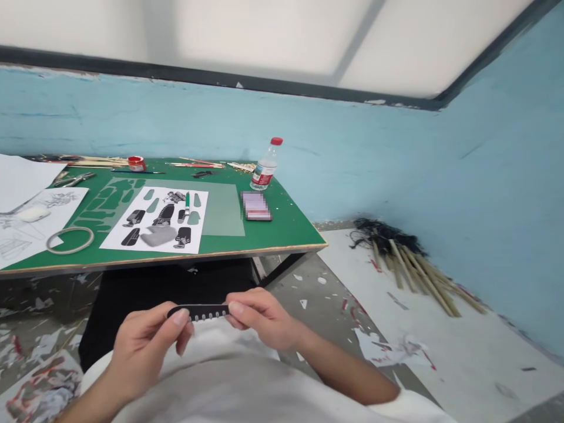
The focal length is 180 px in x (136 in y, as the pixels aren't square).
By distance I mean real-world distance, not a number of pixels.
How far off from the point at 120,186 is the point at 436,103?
1.388 meters

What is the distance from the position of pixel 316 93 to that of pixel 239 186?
0.551m

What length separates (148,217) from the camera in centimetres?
40.7

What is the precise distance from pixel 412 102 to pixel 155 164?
1.135 meters

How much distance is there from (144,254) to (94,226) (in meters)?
0.166

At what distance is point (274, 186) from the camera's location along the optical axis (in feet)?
2.324

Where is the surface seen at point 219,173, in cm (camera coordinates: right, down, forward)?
(-24.0, -19.8, 68.3)

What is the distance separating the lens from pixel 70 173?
423 millimetres

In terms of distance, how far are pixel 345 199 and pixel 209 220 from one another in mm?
1265

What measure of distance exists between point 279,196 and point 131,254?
49.3 centimetres

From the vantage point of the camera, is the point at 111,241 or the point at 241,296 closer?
the point at 241,296

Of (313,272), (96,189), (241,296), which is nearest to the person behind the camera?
(241,296)

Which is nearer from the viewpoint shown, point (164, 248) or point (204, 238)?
point (164, 248)

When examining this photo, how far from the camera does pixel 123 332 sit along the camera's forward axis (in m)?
0.147

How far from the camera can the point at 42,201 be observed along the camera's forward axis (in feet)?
1.054

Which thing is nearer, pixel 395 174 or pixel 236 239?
pixel 236 239

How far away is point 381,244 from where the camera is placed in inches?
68.62

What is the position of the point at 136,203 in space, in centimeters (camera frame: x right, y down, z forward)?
(-40.3, -3.0, 42.9)

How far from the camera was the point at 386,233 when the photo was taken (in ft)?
5.996

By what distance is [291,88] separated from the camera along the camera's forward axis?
70.7 cm

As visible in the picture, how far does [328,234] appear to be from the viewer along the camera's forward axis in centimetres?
173.3

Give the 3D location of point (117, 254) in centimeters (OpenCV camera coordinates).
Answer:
(-33.7, 12.2, 30.6)

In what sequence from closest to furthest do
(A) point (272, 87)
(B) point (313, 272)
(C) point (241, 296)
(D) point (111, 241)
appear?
(C) point (241, 296) → (D) point (111, 241) → (A) point (272, 87) → (B) point (313, 272)
